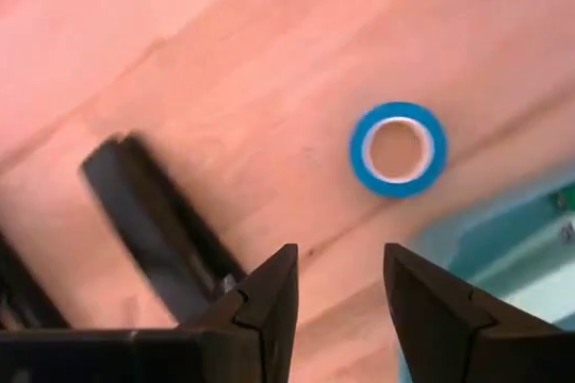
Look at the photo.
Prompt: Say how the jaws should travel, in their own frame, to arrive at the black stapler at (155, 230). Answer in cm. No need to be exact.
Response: 11 cm to the left, 4 cm down, 11 cm forward.

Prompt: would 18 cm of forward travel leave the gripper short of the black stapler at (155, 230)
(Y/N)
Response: N.

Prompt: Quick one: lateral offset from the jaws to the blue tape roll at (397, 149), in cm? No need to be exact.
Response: 5 cm to the right.

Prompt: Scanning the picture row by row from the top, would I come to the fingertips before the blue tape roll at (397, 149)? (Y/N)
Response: N.

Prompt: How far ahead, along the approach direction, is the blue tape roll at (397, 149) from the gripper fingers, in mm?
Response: 134 mm.

